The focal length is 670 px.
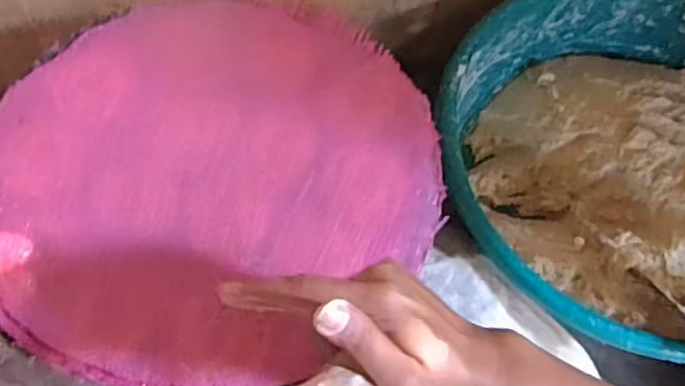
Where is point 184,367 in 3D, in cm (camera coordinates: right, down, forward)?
(-10.8, 11.8, 45.8)

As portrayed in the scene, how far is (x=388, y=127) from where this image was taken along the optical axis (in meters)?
0.552

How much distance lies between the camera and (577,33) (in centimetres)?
83.3

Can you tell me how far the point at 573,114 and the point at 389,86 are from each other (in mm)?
320

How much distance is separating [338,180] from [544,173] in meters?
0.365

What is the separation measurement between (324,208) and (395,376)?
0.656 ft

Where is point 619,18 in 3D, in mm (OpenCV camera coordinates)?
(332, -211, 816)

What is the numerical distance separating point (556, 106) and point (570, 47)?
96mm

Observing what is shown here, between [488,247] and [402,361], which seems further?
[488,247]

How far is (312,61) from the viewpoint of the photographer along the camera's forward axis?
0.574 meters

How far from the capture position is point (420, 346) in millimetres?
345

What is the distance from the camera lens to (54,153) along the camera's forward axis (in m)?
0.524

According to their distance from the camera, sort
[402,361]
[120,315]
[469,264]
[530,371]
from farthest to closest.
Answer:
[469,264] > [120,315] > [530,371] > [402,361]

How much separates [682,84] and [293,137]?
1.748ft

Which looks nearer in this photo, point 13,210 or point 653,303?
point 13,210

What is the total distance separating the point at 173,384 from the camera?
17.80 inches

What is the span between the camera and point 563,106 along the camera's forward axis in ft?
2.622

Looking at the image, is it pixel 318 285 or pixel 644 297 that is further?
pixel 644 297

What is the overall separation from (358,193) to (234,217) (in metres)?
0.098

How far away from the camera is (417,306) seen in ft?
1.186

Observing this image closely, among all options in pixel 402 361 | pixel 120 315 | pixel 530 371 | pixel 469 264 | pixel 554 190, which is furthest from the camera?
pixel 554 190

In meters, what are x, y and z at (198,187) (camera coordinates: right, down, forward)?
(-0.113, -0.004, 0.521)

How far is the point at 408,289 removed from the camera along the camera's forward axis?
14.45 inches
